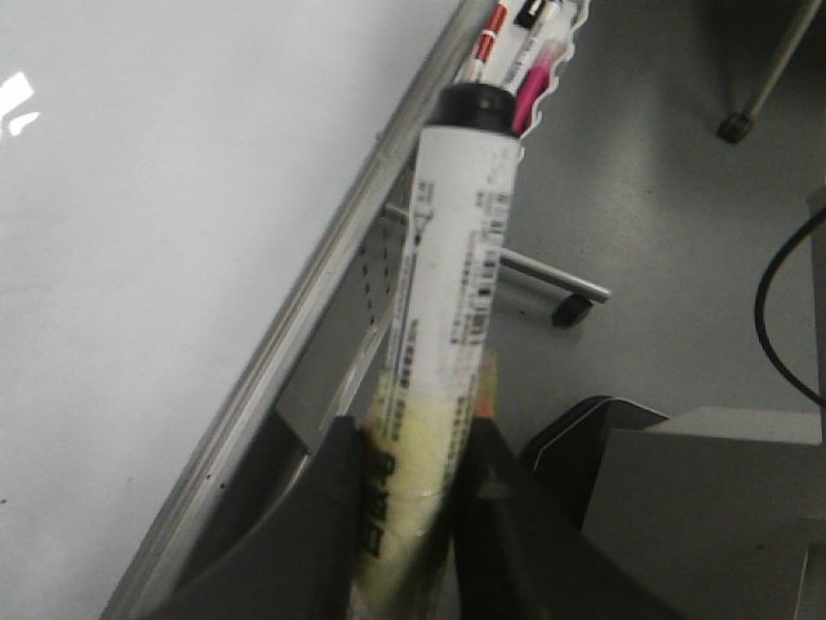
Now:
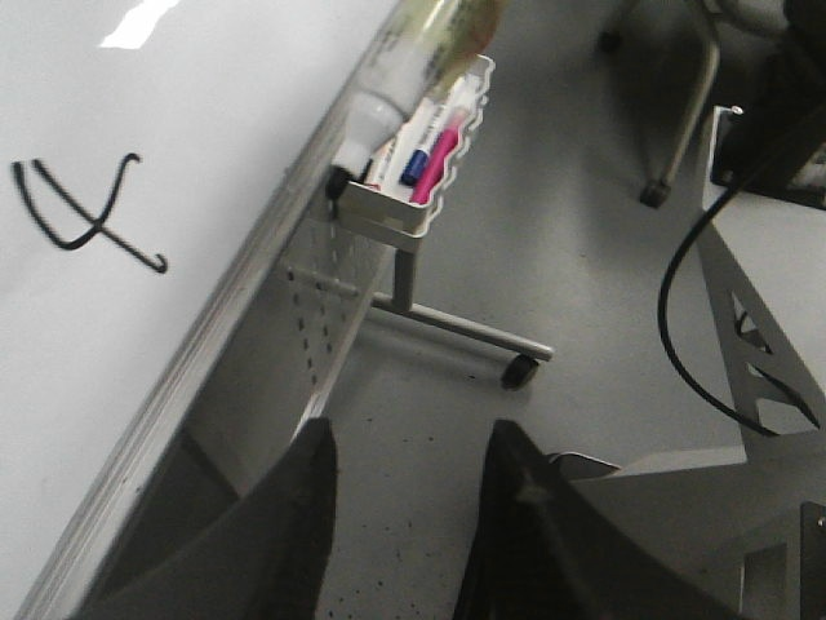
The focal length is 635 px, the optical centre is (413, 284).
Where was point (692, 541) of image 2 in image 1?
[750, 517]
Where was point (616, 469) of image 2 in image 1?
[662, 419]
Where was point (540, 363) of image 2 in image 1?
[593, 304]
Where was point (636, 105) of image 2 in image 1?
[726, 26]
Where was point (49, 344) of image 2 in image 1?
[135, 338]
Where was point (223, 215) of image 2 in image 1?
[312, 188]
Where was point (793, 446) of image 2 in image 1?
out of view
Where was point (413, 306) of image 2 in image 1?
hidden
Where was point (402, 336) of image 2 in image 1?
hidden
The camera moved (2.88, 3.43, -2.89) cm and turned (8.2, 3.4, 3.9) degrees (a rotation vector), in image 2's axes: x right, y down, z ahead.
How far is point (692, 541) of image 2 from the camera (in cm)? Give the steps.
Match in image 1: (750, 517)
Lens distortion: small
With the camera's turn undone = (750, 517) rotated by (-8.2, -3.4, -3.9) degrees = (741, 594)
Parallax in y = 594 - 541 = 53 px
Pixels from centre = 594 - 284 = 310 px
Depth = (focal length · move down - pixels from centre · move ahead) / parallax = (635 · 3.43 - 310 · (-2.89)) / 53 = (2178.05 - (-895.9)) / 53 = 3073.95 / 53 = 58.0 cm
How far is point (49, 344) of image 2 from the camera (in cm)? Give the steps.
Match in image 1: (135, 338)
Lens distortion: small
With the camera's turn undone = (135, 338) rotated by (-8.2, -3.4, -3.9) degrees = (89, 456)
Parallax in y = 456 - 344 = 112 px
Pixels from centre = 456 - 284 = 172 px
Depth = (focal length · move down - pixels from centre · move ahead) / parallax = (635 · 3.43 - 172 · (-2.89)) / 112 = (2178.05 - (-497.08)) / 112 = 2675.13 / 112 = 23.9 cm
